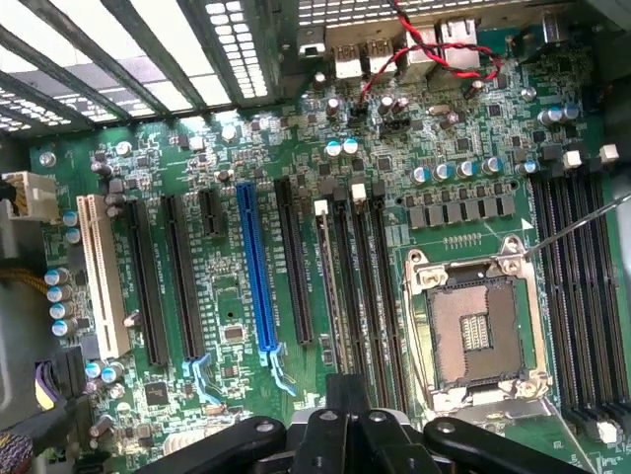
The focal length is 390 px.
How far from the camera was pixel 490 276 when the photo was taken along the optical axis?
0.715 feet

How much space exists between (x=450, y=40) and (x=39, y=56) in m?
0.175

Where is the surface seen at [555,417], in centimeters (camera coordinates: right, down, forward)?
(12.8, 9.3, 20.4)

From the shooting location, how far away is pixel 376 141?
21.8 centimetres

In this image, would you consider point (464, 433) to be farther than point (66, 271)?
No

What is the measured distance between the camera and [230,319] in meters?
0.217

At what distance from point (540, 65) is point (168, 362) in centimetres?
27.1

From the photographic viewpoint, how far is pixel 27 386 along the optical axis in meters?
0.195

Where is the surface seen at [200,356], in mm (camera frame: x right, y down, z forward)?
(-62, 63, 212)

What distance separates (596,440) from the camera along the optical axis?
22.3cm

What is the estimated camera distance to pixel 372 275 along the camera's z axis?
21.8 centimetres

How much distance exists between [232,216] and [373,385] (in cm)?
12.3

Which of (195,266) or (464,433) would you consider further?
(195,266)

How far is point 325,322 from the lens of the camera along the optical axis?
0.717 feet

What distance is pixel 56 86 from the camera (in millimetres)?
161

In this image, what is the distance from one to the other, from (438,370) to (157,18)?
211 millimetres

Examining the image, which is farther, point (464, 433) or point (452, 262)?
point (452, 262)

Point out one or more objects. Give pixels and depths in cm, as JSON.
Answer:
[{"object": "ram", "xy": [328, 296], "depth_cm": 21.6}, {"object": "open CPU socket", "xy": [474, 331], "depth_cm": 22.0}]
